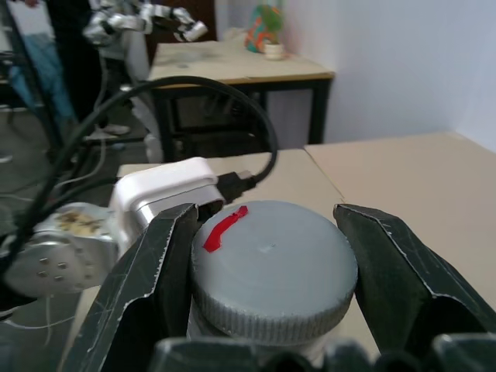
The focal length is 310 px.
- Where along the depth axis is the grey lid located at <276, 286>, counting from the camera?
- 74 millimeters
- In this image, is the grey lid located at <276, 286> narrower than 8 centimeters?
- yes
